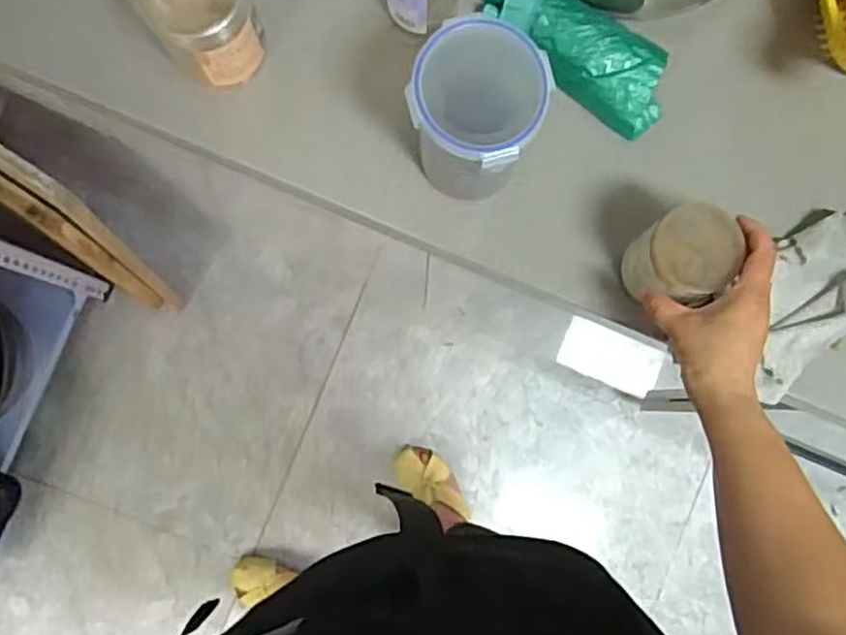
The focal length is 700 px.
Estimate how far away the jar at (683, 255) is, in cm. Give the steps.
Endpoints: (622, 255), (745, 255)
Real size ≈ 10.4 cm
Apparent size = 745 - 622 = 123 px
Depth = focal length × real size / apparent size = 700 × 10.4 / 123 = 59.2 cm
